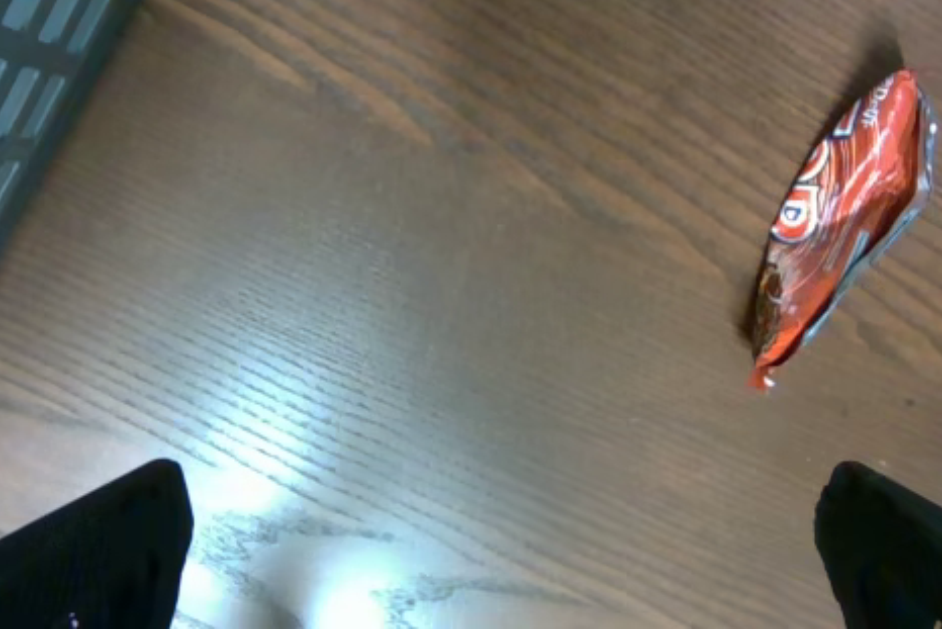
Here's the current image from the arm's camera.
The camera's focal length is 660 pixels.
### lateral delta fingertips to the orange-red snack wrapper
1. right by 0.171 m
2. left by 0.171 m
1.

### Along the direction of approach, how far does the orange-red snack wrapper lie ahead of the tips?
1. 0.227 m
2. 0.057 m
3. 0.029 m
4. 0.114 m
1.

